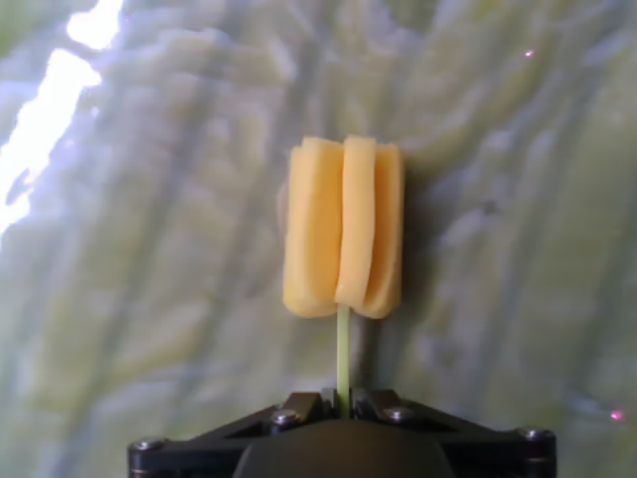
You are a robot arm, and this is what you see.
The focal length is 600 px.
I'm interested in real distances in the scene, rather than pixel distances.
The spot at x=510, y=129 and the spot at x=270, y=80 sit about 11 cm from each other.
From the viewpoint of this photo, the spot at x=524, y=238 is 26 cm away.
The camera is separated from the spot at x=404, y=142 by 27 cm.
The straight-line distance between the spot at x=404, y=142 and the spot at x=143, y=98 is 12 cm.
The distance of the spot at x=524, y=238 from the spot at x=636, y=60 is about 9 cm.
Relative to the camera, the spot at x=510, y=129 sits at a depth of 26 cm.
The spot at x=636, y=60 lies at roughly 26 cm from the camera.
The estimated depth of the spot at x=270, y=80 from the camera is 27 cm.
